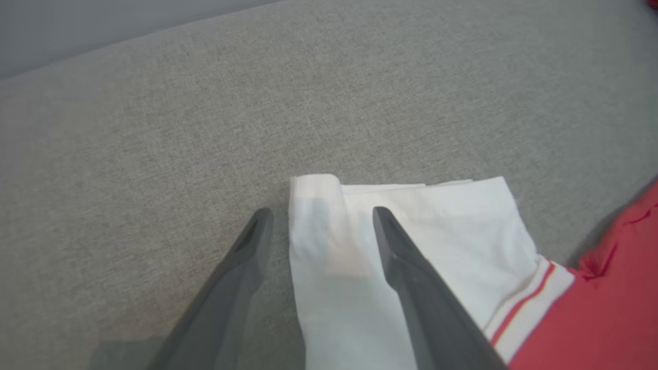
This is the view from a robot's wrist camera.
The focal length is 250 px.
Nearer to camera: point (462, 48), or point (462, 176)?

point (462, 176)

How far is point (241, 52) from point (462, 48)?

165 millimeters

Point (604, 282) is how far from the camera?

149 millimeters

